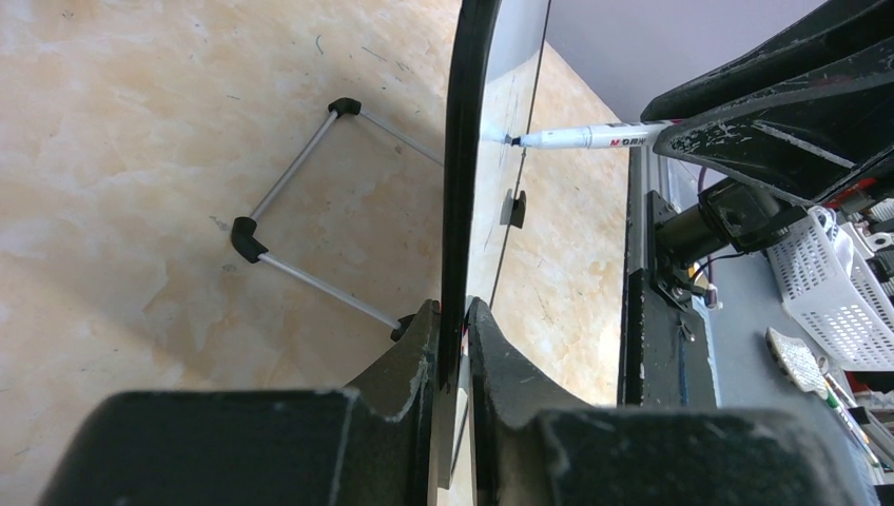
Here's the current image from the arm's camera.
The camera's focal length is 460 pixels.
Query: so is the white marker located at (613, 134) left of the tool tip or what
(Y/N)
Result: N
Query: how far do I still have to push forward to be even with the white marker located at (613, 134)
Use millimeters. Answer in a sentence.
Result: The axial distance from the jaws to the white marker located at (613, 134) is 75 mm.
